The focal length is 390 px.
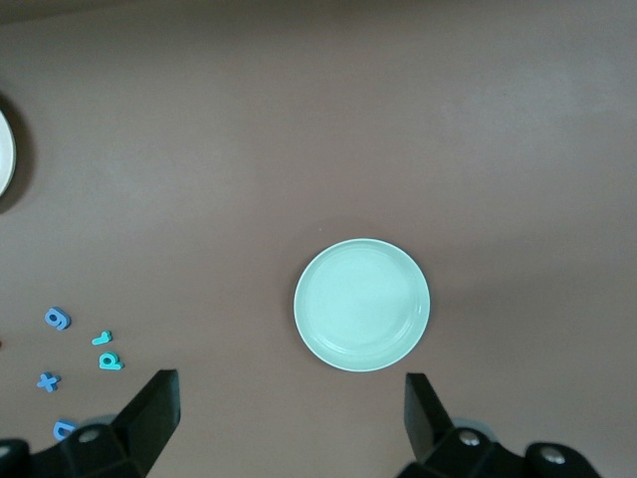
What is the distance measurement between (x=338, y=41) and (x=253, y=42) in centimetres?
12.0

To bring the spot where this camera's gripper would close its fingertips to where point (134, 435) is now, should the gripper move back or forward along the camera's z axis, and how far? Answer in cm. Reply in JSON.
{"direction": "back", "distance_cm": 4.9}

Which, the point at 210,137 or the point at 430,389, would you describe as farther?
the point at 210,137

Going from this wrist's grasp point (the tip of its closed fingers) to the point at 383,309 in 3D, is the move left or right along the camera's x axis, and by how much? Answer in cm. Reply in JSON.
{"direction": "right", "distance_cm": 10.5}

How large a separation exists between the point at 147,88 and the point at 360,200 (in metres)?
0.34

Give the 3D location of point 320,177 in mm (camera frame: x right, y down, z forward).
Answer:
(0, -91, 558)

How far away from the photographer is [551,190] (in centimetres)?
57.1

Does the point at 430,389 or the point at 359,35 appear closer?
the point at 430,389

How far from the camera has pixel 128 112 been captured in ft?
1.77

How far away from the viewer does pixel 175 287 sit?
1.868 feet

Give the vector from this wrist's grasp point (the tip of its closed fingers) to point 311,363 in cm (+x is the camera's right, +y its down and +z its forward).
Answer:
(-0.4, 12.9, 42.5)

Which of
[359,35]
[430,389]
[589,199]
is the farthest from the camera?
[589,199]

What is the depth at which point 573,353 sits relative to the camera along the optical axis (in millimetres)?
599

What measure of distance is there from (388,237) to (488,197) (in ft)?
0.52

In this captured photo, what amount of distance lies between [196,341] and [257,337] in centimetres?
9.2

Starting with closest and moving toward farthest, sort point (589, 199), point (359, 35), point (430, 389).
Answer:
point (430, 389), point (359, 35), point (589, 199)

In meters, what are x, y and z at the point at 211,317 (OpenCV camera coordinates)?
(-0.164, 0.115, 0.576)

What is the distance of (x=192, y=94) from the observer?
1.770 ft

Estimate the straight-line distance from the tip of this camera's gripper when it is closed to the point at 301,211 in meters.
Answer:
0.41

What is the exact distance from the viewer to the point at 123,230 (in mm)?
558

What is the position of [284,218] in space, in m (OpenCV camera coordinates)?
(-0.054, -0.032, 0.563)

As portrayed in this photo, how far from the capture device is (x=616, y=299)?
1.941 ft

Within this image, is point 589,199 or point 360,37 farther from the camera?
point 589,199

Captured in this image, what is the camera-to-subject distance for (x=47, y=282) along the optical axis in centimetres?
56.3

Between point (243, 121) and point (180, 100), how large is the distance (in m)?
0.09

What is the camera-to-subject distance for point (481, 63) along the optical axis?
547 millimetres

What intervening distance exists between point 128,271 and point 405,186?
425 mm
